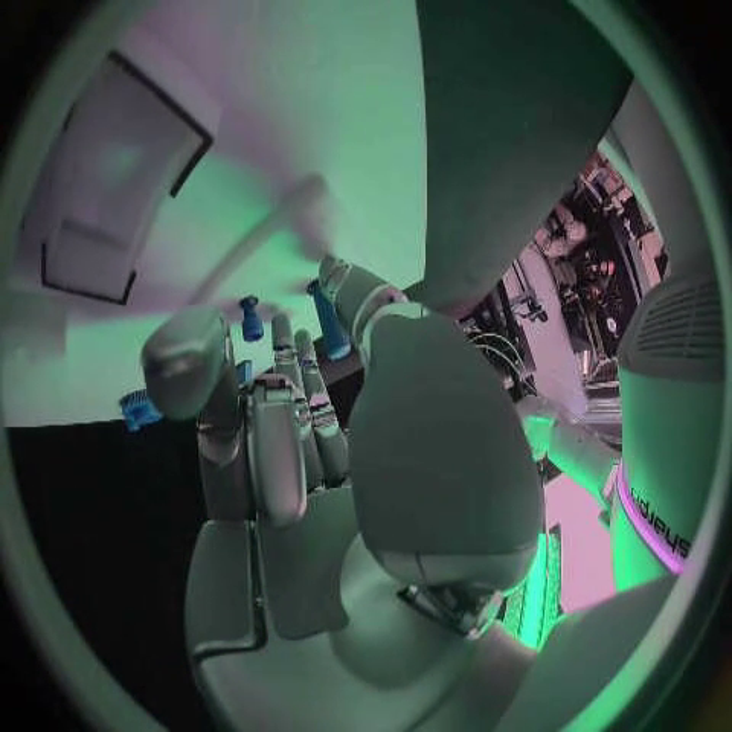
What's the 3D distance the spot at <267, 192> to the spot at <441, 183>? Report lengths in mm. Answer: 101
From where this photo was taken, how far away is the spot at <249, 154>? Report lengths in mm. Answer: 51
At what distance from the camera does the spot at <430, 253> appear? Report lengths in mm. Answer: 179
